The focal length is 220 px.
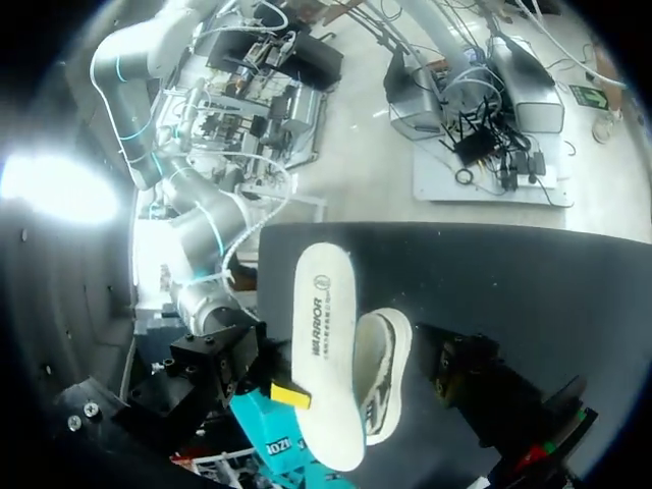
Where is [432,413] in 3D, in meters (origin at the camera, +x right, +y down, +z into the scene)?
(0.149, 0.242, 0.229)

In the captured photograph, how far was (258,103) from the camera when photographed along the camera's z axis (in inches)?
62.34

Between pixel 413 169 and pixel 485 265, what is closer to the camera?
pixel 485 265

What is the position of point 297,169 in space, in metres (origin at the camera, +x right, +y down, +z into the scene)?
(-0.336, -0.792, 1.962)

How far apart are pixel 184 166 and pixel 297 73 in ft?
5.813

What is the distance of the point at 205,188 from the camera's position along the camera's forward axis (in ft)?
1.155

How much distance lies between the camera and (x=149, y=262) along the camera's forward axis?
12.634 feet

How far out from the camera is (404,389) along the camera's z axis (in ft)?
0.898

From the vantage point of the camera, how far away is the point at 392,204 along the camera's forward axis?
115.7 centimetres

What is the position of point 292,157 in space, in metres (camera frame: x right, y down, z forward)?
(-0.381, -0.900, 1.900)

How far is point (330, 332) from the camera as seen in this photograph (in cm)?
16.1

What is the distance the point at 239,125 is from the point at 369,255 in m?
3.557

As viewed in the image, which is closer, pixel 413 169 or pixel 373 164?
pixel 413 169

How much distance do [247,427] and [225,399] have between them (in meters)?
0.732

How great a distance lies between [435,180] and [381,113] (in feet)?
2.274

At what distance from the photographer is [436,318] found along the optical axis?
0.831 ft

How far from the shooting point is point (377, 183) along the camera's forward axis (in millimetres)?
1242

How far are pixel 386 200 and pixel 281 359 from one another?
111.3 cm

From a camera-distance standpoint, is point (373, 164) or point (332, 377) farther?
point (373, 164)

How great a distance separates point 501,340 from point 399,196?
104.0 cm

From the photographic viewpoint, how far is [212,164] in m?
3.733

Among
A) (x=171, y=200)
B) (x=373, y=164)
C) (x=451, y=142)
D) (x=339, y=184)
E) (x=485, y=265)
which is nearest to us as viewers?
(x=485, y=265)

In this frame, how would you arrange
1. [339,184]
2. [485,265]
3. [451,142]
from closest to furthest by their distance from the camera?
[485,265] → [451,142] → [339,184]
